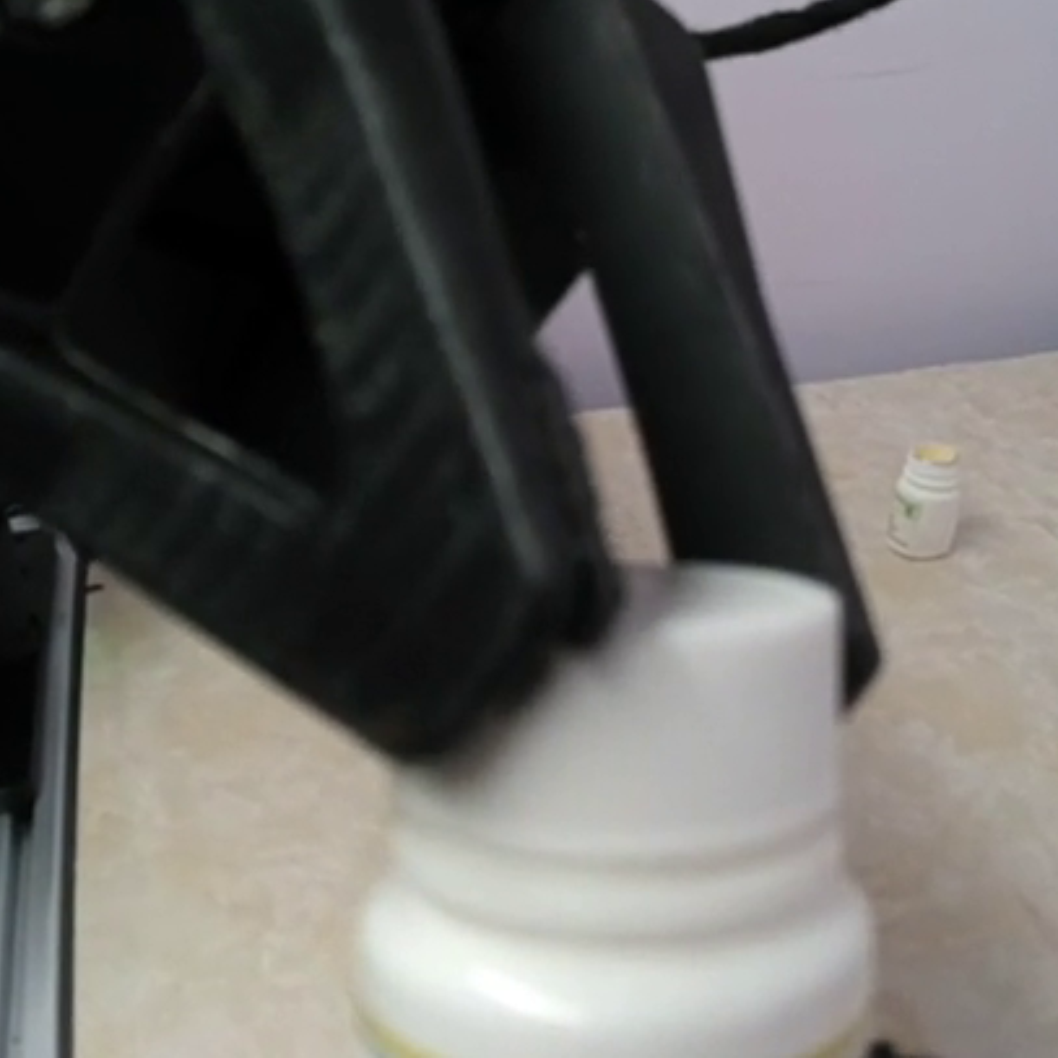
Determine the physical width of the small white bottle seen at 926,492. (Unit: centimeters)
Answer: Best guess: 3.1 centimeters.
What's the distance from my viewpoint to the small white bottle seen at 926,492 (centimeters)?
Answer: Depth: 58.9 centimeters.
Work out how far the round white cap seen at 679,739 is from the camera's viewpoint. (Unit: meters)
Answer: I'd estimate 0.068 meters.
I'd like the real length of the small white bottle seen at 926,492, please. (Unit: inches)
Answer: Roughly 2.1 inches at its longest.
